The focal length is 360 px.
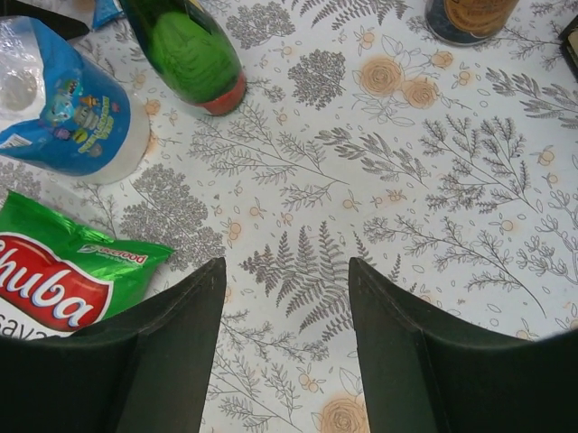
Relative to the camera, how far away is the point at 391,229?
314mm

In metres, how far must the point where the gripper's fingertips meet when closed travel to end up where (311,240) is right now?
0.18

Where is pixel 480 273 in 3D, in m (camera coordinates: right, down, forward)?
(0.161, 0.045, 0.295)

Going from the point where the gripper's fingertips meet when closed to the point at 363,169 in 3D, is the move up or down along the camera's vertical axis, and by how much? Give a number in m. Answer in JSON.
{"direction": "up", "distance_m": 0.066}

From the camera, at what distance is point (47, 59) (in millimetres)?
262

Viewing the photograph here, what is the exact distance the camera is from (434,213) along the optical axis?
30.9 cm

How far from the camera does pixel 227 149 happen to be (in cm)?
35.5

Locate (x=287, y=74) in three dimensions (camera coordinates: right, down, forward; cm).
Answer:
(-0.2, -14.7, 35.5)

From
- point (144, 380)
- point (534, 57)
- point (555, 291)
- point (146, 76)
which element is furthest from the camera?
point (146, 76)

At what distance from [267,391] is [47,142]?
27.4 cm

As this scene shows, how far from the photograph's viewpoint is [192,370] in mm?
100

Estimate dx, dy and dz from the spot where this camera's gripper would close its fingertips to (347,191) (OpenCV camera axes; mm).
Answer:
(54, -46, 177)

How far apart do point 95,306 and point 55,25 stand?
1.031 feet

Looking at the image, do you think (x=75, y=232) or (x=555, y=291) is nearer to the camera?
(x=555, y=291)

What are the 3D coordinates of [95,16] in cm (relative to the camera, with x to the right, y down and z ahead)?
(-22.0, -23.1, 39.7)

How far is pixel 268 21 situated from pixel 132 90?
0.17m

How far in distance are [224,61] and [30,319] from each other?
0.26m

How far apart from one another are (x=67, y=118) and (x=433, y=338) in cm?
30.7

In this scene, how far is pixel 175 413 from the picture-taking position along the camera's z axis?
0.09 m

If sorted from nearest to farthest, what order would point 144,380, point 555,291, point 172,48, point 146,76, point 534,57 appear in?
point 144,380 < point 172,48 < point 555,291 < point 534,57 < point 146,76

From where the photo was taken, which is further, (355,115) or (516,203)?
(355,115)

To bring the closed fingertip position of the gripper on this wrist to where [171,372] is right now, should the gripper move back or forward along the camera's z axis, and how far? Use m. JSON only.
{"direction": "back", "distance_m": 0.067}

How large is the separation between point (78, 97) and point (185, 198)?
0.410 feet

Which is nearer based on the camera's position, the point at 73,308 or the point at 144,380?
the point at 144,380

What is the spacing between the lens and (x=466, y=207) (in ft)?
1.00

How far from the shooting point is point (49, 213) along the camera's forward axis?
33.4 cm

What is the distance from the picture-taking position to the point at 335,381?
0.30 m
